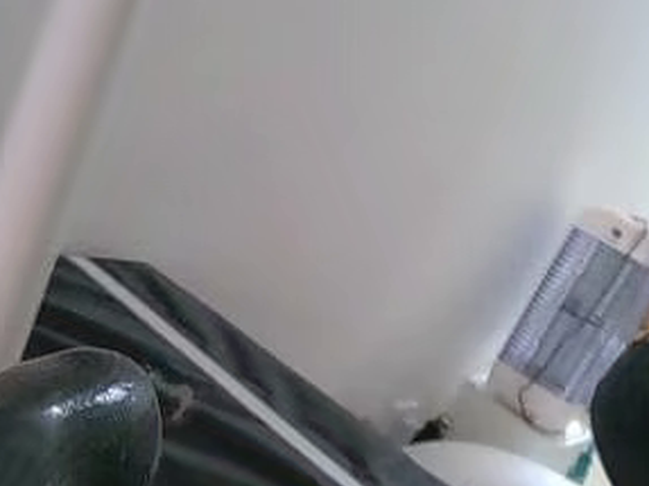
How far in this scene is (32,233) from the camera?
0.366 meters

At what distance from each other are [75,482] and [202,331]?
0.823m

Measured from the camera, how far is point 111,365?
0.092m

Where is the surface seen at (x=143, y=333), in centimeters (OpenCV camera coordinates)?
(-16.3, 8.2, 82.2)

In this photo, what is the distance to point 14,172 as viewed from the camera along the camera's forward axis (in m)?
0.365

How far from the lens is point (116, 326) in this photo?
2.645ft

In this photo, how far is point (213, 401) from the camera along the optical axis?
0.779m

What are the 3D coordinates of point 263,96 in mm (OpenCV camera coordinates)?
(-57, -135, 878)

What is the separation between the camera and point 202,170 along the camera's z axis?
861mm

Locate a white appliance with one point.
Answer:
[589,315]

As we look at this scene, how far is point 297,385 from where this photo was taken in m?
0.907

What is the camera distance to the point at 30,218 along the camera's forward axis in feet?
1.196
